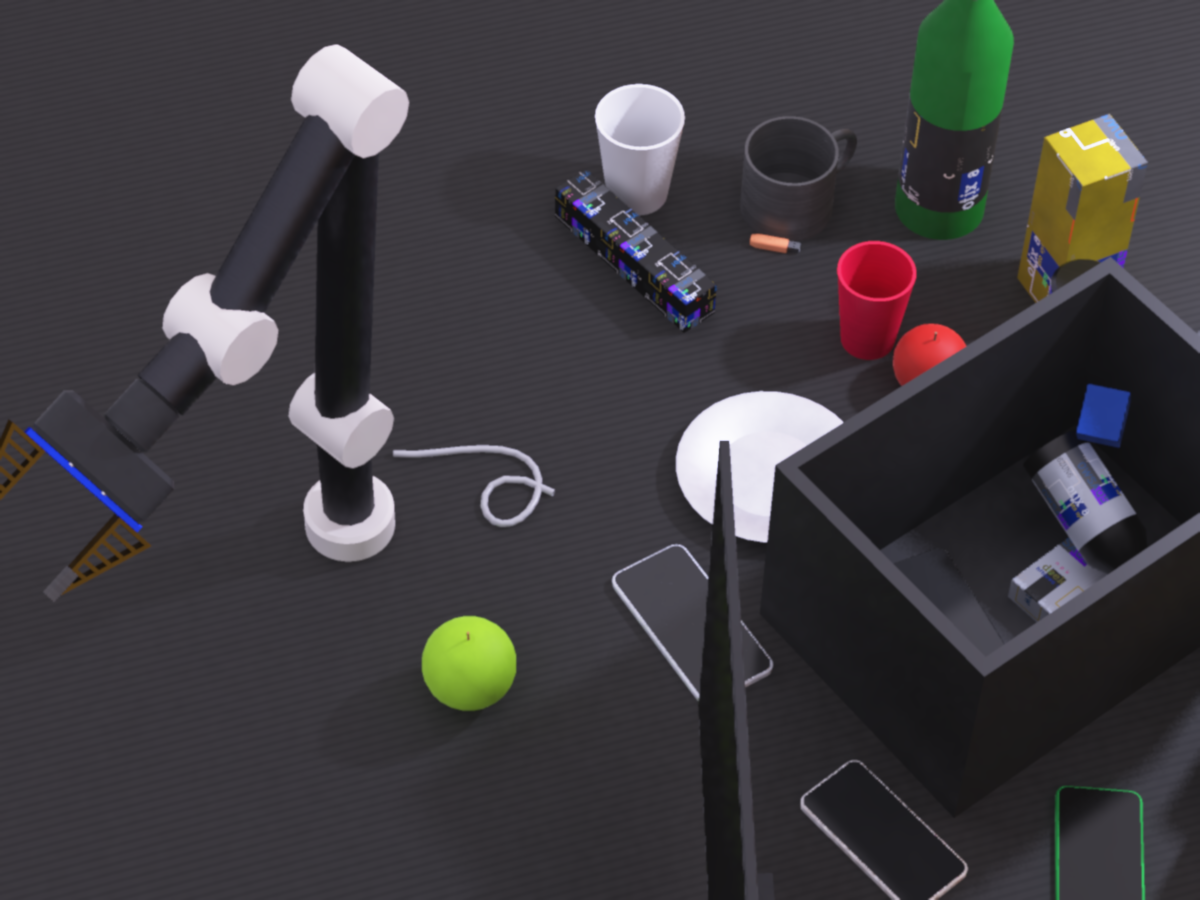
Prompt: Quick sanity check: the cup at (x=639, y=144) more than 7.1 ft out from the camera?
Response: yes

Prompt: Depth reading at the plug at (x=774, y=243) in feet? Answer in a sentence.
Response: The depth of the plug at (x=774, y=243) is 9.7 ft.

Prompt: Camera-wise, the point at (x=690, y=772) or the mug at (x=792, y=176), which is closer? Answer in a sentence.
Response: In this photo, of the point at (x=690, y=772) and the mug at (x=792, y=176), the one closer to the camera is the point at (x=690, y=772).

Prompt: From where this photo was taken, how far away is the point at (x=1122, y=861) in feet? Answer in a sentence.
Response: In this image, the depth of the point at (x=1122, y=861) is roughly 8.4 ft.

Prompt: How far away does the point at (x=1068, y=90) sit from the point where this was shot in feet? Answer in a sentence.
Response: Along the camera's viewing axis, the point at (x=1068, y=90) is 10.2 ft out.

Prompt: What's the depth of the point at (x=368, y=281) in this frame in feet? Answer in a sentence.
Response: The z-distance from the camera to the point at (x=368, y=281) is 8.2 ft.

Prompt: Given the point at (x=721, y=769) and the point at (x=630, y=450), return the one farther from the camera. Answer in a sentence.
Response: Comparing how far the point at (x=721, y=769) and the point at (x=630, y=450) are from the camera, the farther is the point at (x=630, y=450).

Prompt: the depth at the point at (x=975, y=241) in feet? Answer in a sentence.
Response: The estimated depth of the point at (x=975, y=241) from the camera is 9.8 ft.

